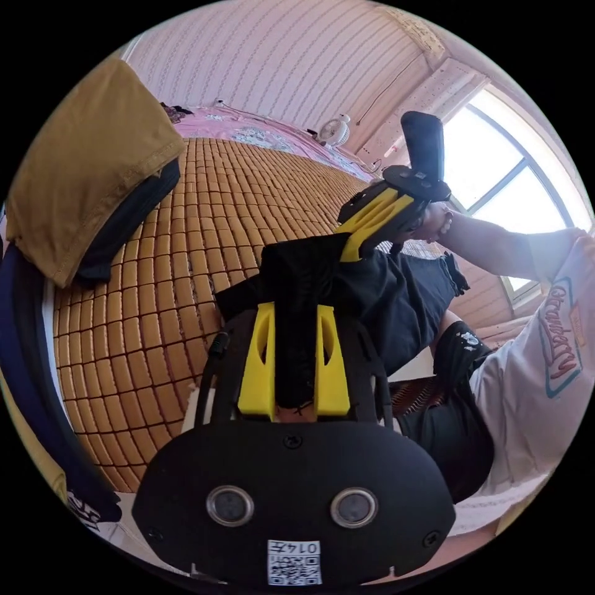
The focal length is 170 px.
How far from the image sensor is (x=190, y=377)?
15.6cm

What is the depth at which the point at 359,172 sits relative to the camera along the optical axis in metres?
0.982

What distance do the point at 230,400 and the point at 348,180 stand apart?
981mm

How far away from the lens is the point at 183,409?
138 mm

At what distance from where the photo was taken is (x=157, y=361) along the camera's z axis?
0.146m

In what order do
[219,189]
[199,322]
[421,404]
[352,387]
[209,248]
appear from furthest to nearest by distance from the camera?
[421,404]
[219,189]
[209,248]
[199,322]
[352,387]

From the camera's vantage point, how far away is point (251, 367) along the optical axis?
0.075m

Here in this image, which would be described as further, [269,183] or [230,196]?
[269,183]

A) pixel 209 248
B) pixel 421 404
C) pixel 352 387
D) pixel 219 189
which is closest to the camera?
pixel 352 387

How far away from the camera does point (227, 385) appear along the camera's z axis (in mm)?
67

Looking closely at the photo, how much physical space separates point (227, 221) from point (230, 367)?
0.280 m

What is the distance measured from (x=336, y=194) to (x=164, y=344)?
65.7 centimetres

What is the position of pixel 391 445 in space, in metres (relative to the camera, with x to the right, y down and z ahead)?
(0.031, 0.048, 0.042)

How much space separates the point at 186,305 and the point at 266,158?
1.931 ft

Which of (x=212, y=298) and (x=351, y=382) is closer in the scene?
(x=351, y=382)

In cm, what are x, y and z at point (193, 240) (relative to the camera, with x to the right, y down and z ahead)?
(-16.0, -9.4, 22.6)

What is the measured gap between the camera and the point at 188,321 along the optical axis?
0.594 feet

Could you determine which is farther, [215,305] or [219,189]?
[219,189]

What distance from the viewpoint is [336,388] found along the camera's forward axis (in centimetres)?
6.7

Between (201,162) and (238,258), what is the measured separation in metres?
0.346

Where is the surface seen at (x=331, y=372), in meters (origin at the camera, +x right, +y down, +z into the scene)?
(0.015, 0.031, 0.074)

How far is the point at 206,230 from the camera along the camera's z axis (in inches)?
9.66

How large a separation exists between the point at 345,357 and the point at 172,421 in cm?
18.8
